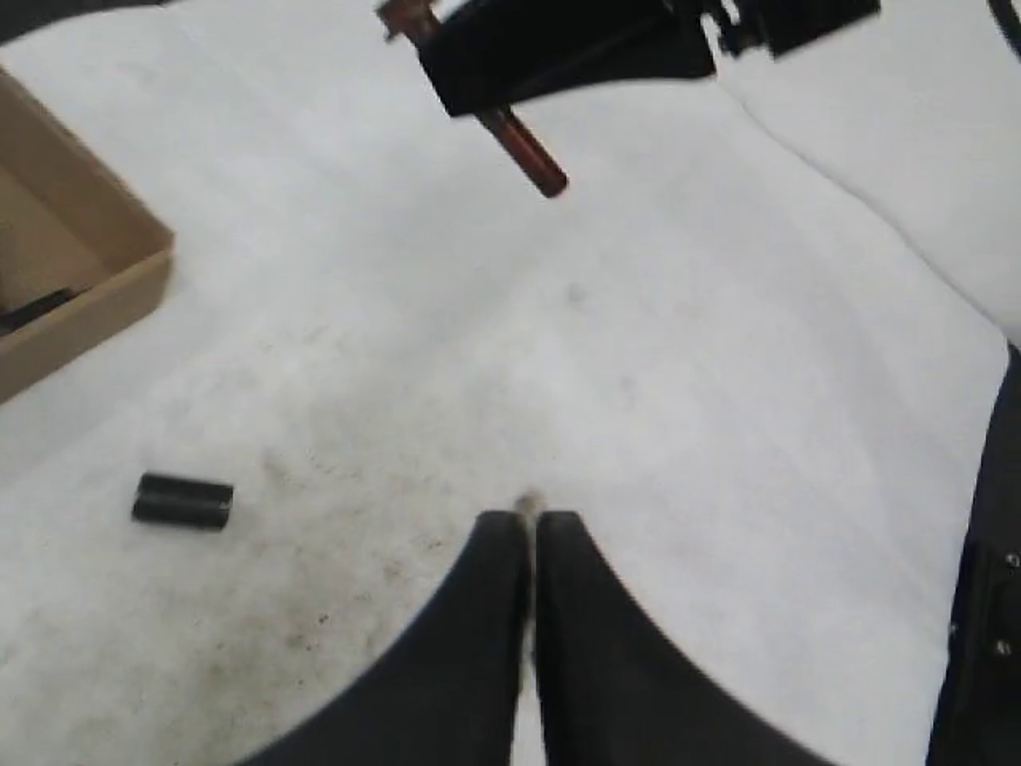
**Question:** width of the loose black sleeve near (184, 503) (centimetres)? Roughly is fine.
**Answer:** 2 cm

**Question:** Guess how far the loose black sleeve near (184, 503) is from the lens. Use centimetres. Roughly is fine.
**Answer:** 30 cm

